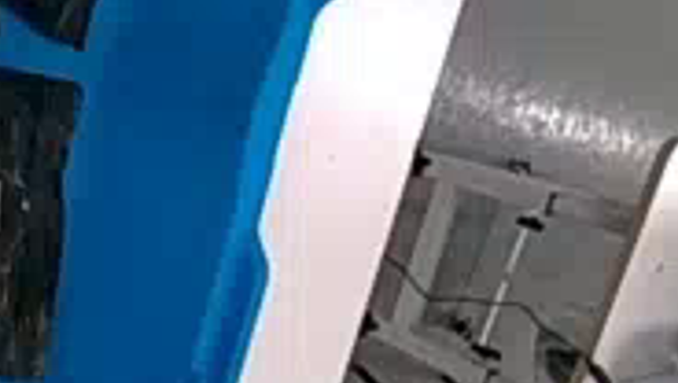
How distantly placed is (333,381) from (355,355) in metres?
1.569

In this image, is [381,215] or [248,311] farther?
[381,215]

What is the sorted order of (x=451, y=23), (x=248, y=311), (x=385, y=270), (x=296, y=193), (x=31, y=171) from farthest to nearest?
(x=385, y=270) > (x=451, y=23) > (x=296, y=193) > (x=248, y=311) > (x=31, y=171)

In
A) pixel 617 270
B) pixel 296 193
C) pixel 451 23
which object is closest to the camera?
pixel 296 193

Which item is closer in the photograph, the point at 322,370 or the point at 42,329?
the point at 42,329

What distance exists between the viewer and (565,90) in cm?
244.3

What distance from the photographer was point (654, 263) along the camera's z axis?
1.057 m

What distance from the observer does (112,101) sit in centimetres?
26.8

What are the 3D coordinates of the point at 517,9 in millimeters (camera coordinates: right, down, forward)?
(431, -452, 2101)

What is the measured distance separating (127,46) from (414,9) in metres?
0.180

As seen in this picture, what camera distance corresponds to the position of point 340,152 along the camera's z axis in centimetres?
39.5

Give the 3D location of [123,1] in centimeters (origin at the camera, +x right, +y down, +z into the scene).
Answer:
(-7.3, -6.4, 26.5)

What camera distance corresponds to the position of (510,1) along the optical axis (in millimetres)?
2067

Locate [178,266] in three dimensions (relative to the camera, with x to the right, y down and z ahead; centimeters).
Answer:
(-5.3, 2.5, 25.5)

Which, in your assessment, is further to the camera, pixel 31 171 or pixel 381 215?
pixel 381 215

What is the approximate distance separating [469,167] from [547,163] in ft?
4.379

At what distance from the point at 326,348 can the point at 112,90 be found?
0.222 metres

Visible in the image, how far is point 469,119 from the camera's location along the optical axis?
2107 millimetres

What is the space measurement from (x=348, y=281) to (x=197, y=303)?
190 millimetres

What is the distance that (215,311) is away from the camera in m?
0.251

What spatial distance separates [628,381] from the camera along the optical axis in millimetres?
1126

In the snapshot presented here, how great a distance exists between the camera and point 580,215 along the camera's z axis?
45.01 inches

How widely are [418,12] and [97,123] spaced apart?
19.5cm
